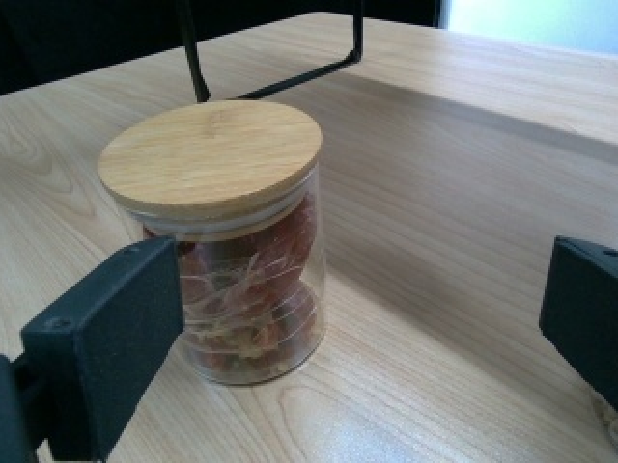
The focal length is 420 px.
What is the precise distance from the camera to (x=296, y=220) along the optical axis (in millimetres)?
127

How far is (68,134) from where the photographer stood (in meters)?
0.357

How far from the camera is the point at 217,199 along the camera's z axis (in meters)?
0.106

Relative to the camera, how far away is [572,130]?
30.1 centimetres

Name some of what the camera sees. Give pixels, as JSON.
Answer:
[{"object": "glass jar", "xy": [226, 240]}]

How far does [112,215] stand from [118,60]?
113.1cm

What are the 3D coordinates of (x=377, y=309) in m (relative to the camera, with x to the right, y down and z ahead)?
(0.030, 0.034, 0.183)

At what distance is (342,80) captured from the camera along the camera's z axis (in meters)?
0.415

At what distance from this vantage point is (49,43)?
1.069 metres

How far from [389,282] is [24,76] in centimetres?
121.7

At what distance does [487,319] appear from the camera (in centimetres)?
17.4

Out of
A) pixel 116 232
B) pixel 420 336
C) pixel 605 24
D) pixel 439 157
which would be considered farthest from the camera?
pixel 605 24

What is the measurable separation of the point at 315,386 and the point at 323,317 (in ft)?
0.088

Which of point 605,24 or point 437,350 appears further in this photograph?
point 605,24

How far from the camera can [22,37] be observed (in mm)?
1028

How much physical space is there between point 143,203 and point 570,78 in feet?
1.385

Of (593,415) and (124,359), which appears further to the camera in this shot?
(593,415)

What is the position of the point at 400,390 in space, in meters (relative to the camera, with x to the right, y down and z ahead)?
(0.034, 0.058, 0.152)
